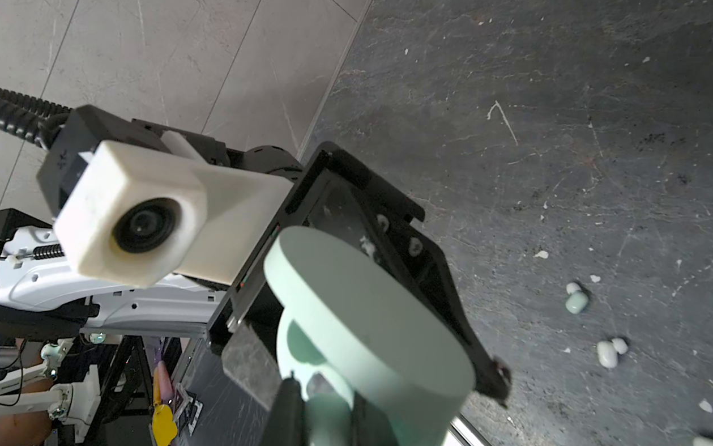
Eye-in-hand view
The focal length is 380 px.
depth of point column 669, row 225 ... 37.4 centimeters
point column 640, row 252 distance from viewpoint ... 38.4 centimeters
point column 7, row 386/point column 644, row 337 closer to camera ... Point column 644, row 337
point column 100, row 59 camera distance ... 55.7 centimeters
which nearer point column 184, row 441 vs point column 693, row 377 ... Point column 693, row 377
